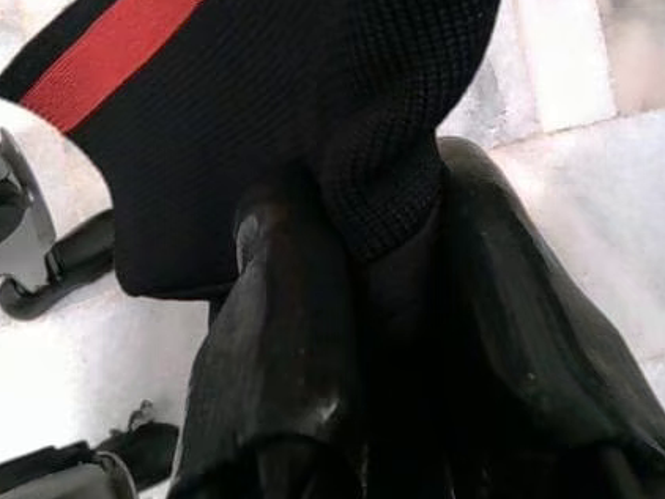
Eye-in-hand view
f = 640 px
What's the difference between how far point [626, 151] is and how far point [372, 183] is from the camera?
a) 0.534 metres
b) 0.365 metres
c) 0.781 metres

c)

What's the difference between how far point [60, 455] is and how far point [366, 73] is from the camera?
a) 0.369 metres
b) 0.752 metres

a)

What's the difference between how far point [657, 208] is and how far point [139, 430] is from the camera?
a) 0.068 metres
b) 0.118 metres
c) 0.039 metres

b)

Looking at this photo, what's the depth of point [650, 263]?
a) 0.830 metres
b) 0.297 metres
c) 0.589 metres
d) 0.419 metres

a)

